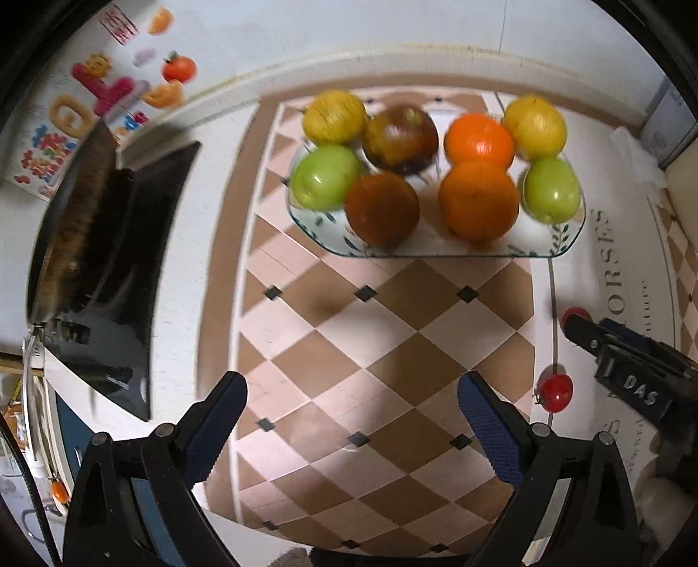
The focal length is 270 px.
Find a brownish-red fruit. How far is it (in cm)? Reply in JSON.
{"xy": [381, 205], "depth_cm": 16.7}
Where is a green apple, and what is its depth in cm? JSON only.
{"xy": [323, 178], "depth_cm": 18.2}
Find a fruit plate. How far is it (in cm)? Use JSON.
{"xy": [529, 239], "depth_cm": 18.4}
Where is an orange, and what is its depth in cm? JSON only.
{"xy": [478, 197], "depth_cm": 15.7}
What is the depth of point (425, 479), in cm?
17.5
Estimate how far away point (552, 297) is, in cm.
18.3
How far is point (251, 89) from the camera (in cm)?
28.2
